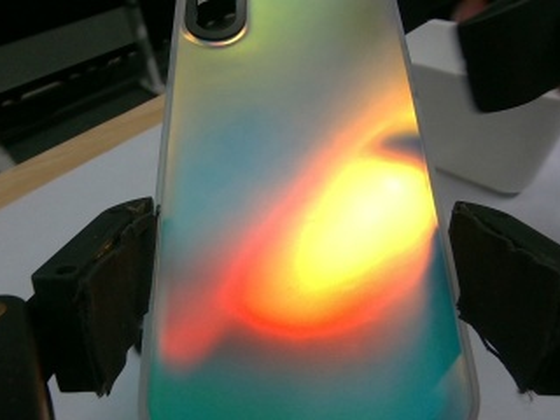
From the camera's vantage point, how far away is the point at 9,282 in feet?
0.940

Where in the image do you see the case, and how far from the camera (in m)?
(307,217), 0.088 m

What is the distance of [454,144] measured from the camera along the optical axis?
0.325 m

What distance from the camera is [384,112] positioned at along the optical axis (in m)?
0.100

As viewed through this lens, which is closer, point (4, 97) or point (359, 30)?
point (359, 30)

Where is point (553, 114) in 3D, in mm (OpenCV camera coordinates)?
(190, -66, 269)

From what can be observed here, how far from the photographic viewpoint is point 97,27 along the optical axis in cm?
156.5

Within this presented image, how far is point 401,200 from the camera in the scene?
9.1 centimetres

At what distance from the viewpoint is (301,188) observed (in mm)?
90

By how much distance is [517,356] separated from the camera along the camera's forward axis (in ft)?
0.235

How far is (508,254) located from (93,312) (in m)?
0.075

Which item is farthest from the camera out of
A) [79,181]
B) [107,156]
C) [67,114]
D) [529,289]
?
[67,114]

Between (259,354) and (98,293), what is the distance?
34 millimetres

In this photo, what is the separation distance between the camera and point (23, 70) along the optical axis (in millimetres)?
1444

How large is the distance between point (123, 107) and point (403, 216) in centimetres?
193.9

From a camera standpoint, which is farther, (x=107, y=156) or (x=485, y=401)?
(x=107, y=156)

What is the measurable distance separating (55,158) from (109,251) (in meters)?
0.445

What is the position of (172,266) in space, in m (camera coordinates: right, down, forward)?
(-0.023, 0.012, 0.082)
